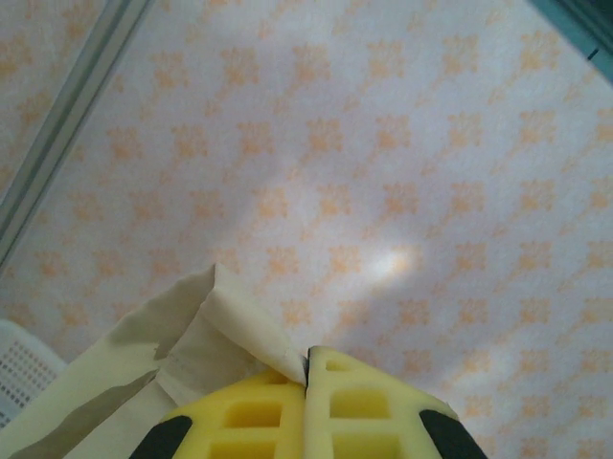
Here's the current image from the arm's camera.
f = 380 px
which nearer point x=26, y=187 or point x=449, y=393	point x=26, y=187
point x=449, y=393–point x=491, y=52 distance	21.1 in
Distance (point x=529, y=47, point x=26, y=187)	27.6 in
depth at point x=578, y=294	22.5 in
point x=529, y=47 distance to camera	18.3 in
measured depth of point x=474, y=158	20.3 in
